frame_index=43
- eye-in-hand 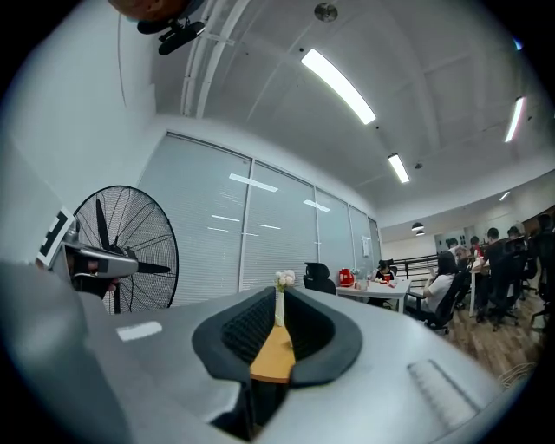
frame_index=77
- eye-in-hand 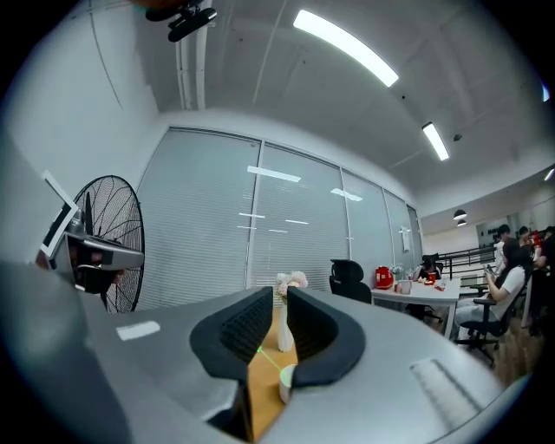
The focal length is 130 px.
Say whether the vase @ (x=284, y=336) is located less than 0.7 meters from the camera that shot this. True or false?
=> true
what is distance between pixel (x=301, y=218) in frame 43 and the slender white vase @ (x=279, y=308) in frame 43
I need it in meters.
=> about 1.29 meters
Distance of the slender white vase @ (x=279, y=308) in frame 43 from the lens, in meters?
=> about 0.72 meters
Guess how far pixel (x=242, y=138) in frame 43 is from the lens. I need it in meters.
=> about 1.61 meters
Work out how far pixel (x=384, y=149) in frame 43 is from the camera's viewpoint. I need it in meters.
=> about 2.52 meters
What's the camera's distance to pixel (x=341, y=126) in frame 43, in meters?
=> about 2.21 meters
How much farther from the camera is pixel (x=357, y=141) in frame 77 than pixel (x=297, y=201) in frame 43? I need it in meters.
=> 0.31 meters
